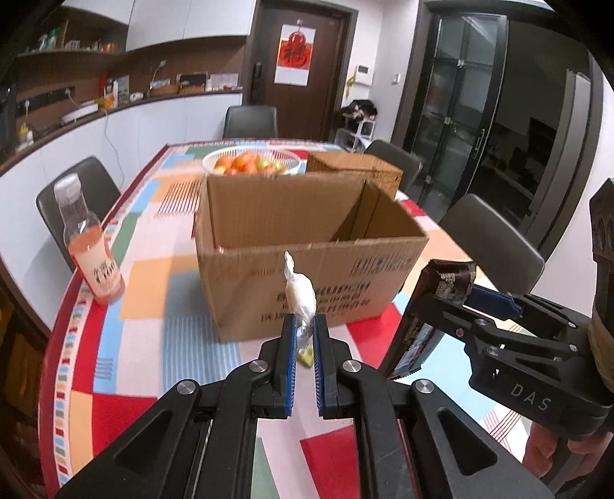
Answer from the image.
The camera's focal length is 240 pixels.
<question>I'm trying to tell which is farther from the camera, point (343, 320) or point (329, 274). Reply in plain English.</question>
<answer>Of point (343, 320) and point (329, 274), the more distant from the viewpoint is point (343, 320).</answer>
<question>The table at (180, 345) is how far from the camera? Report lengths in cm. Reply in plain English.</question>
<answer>Measured from the camera, the table at (180, 345) is 24.9 centimetres away.</answer>
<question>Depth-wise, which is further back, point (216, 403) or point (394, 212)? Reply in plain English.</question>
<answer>Depth comparison of point (216, 403) and point (394, 212): the farther is point (394, 212).</answer>
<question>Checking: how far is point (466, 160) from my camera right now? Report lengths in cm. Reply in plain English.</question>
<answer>The estimated depth of point (466, 160) from the camera is 119.2 centimetres.</answer>
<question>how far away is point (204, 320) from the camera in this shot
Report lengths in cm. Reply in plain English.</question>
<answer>Point (204, 320) sits 28.4 centimetres from the camera.</answer>
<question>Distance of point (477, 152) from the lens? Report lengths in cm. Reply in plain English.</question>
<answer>The range from the camera to point (477, 152) is 106.3 centimetres.</answer>
